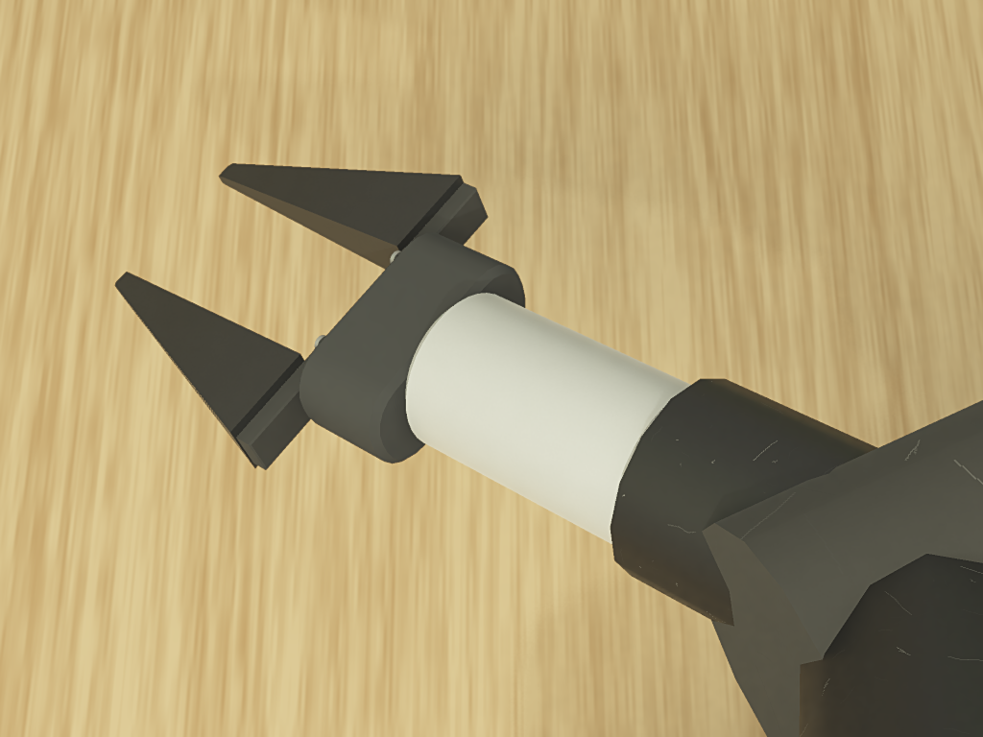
What's the distance from my viewpoint to the spot at (289, 192)? Answer in a sentence.
Answer:
The depth is 54.1 centimeters.
In terms of distance from the camera, does the spot at (731, 551) exceed the spot at (218, 247)? (yes/no)
Answer:
no
At what distance from the camera does the spot at (391, 239) appear? Tell me briefly.
Answer:
Close to 51.0 centimeters.
distance camera the spot at (527, 53)
Answer in a sentence.
Answer:
The depth is 74.0 centimeters.
